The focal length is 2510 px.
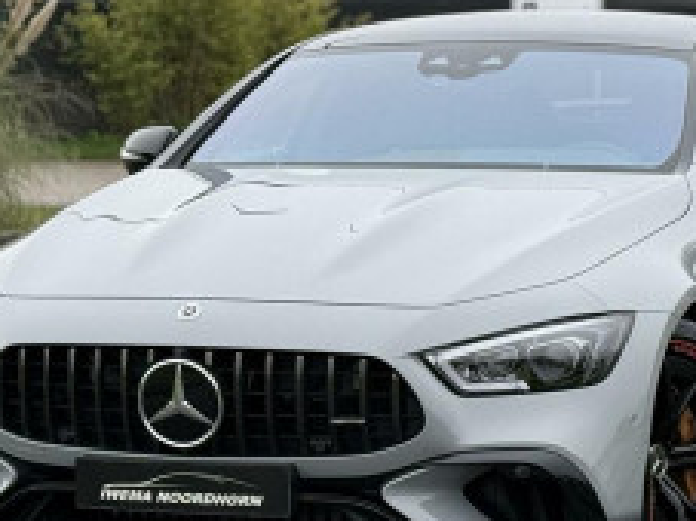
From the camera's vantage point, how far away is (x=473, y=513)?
18.8ft

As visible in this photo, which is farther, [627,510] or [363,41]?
[363,41]

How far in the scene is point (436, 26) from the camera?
788 cm

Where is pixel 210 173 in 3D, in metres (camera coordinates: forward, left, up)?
(7.11, 0.39, 0.25)

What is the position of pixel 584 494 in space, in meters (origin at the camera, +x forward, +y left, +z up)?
(5.73, -0.54, -0.53)

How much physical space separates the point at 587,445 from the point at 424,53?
216cm

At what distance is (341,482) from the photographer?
18.6 ft

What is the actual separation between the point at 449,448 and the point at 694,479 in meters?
1.03

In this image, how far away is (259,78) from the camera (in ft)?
25.4

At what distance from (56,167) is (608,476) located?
47.1 feet

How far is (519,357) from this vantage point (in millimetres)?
5781

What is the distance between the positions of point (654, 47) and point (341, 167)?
1.11 m

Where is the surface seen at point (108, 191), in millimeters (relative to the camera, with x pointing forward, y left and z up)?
(7099, 676, 195)

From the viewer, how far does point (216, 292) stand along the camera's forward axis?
19.4ft

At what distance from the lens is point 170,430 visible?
5759 millimetres

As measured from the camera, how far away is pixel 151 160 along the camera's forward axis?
299 inches

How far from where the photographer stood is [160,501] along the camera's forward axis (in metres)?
5.73

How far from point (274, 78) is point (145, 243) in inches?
61.7

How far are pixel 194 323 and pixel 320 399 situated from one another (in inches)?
13.8
